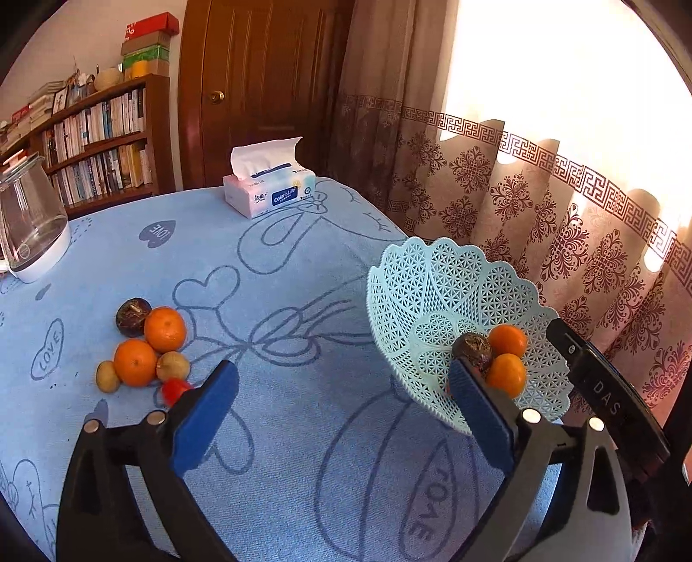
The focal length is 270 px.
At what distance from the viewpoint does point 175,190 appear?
1.15 m

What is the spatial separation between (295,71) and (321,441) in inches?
55.34

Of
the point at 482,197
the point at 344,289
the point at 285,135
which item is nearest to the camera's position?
the point at 344,289

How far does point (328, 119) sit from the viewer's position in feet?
3.82

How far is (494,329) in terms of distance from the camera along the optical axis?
230mm

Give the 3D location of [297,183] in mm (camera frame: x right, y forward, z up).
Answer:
(-70, 391, 160)

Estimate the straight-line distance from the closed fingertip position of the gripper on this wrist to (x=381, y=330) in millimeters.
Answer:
81

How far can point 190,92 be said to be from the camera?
86.0 cm

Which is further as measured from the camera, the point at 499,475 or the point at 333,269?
the point at 333,269

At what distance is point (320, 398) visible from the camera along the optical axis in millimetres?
186

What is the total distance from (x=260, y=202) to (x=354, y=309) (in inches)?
8.58

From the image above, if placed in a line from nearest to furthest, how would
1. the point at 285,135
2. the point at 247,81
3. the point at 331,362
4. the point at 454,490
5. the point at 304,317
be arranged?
the point at 454,490 → the point at 331,362 → the point at 304,317 → the point at 247,81 → the point at 285,135

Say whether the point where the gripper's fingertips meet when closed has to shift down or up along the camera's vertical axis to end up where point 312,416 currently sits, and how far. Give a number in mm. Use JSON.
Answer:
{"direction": "down", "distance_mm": 59}

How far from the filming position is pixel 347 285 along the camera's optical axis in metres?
0.28

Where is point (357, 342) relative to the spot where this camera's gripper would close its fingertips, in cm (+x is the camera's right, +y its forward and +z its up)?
(1.3, 9.9, -1.5)

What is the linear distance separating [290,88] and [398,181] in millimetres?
717

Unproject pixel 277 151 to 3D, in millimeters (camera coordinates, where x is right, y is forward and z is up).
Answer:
(-104, 379, 216)

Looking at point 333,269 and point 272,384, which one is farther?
point 333,269

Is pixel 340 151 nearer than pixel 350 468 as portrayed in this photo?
No

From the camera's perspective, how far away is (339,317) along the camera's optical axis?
24.9 cm

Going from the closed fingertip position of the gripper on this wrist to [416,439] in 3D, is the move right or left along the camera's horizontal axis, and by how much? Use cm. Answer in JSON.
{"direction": "right", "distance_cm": 5.4}

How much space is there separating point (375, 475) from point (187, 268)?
278mm

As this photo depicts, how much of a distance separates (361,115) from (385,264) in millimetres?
872

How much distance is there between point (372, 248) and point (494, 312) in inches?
6.67

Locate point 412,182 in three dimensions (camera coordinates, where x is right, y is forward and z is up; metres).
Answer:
(0.275, 0.969, 0.406)

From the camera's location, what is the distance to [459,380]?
98 mm

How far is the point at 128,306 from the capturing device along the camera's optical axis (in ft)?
0.62
